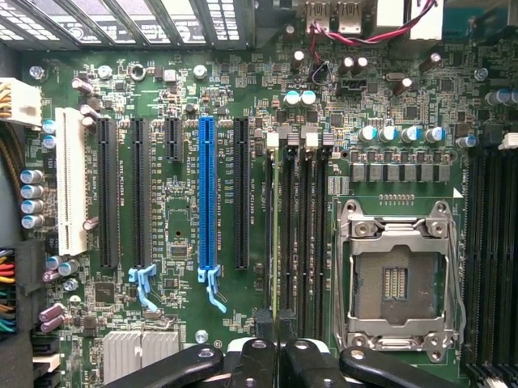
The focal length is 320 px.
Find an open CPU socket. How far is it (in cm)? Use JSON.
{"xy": [394, 279], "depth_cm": 20.0}
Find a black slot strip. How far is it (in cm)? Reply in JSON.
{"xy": [241, 195], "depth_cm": 19.6}
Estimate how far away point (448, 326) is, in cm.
20.0
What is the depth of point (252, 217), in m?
0.20
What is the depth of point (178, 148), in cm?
19.1
